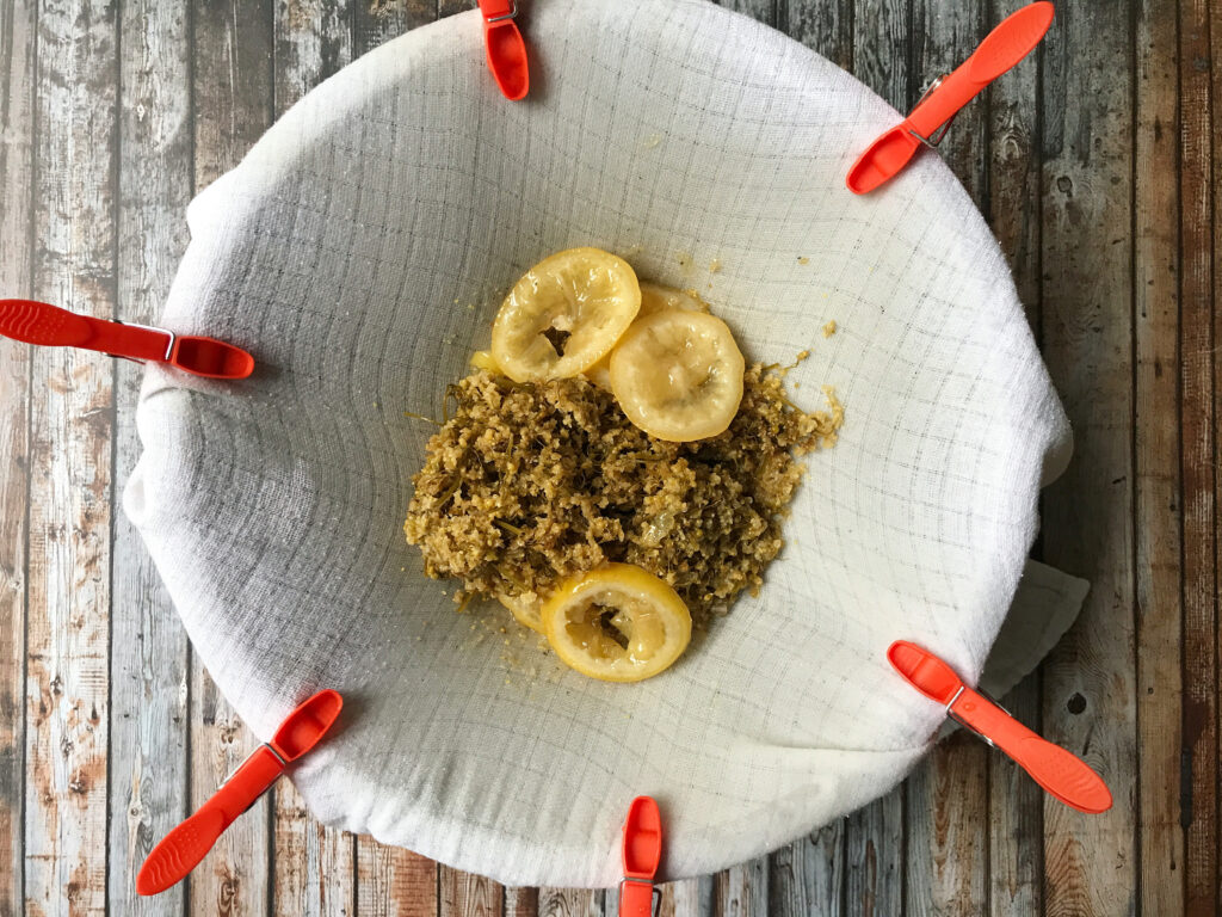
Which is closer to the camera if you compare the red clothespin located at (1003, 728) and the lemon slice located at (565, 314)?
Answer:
Looks like the red clothespin.
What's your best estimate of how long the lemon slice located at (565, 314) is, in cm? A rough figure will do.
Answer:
It measures roughly 6 cm.
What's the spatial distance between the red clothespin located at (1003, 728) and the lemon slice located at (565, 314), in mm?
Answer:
I'd say 198 mm.
